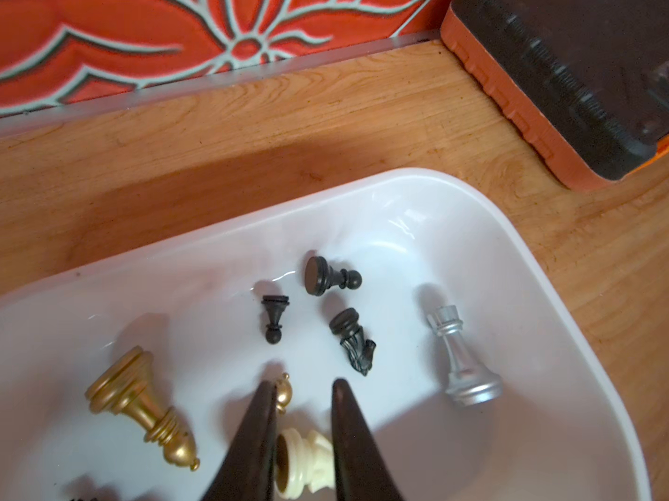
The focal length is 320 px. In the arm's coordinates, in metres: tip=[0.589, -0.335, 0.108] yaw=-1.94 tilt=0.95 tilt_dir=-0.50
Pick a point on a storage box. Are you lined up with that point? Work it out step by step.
Storage box: at (480, 218)
Going straight down, the gripper lands at: (277, 391)
Error right in the image ≈ 0.093 m
Error up in the image ≈ 0.072 m
Image right, in the arm's axes = (cos(yaw), sin(yaw)) = (cos(-1.94), sin(-1.94)) = (-0.361, -0.933)
Image up, in the arm's axes = (-sin(yaw), cos(yaw)) = (0.933, -0.361)
Move = error right × image right + error up × image up = 0.093 × (-0.361, -0.933) + 0.072 × (0.933, -0.361) = (0.034, -0.113) m
Goal = tip + move = (0.589, -0.335) + (0.034, -0.113) = (0.623, -0.448) m
Length of the move = √(0.034² + (-0.113)²) = 0.118 m
Lined up (within 0.02 m)? 0.118 ≥ 0.02, so no
